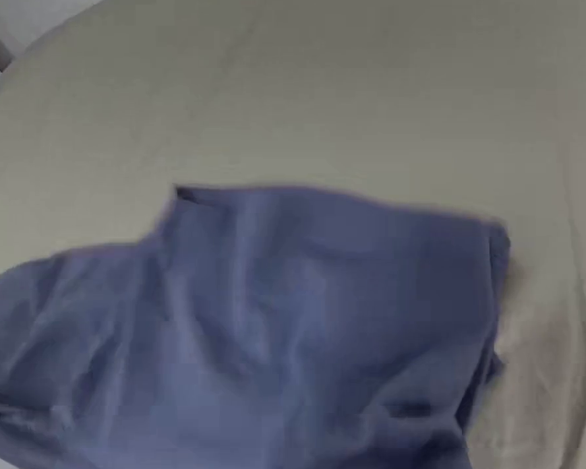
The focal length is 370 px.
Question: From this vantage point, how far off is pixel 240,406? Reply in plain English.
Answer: Its depth is about 7.0 inches.

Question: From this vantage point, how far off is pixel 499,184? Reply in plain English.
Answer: Maybe 7.6 inches.

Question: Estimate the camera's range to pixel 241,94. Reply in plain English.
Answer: I'd say 12.2 inches.

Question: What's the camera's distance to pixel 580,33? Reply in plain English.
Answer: Roughly 9.7 inches from the viewpoint.

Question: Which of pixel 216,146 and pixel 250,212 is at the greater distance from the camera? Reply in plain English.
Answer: It would be pixel 216,146.

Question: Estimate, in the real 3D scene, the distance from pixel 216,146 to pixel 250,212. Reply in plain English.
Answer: Best guess: 3.5 inches.

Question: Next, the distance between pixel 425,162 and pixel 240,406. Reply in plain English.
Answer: Approximately 6.8 inches.

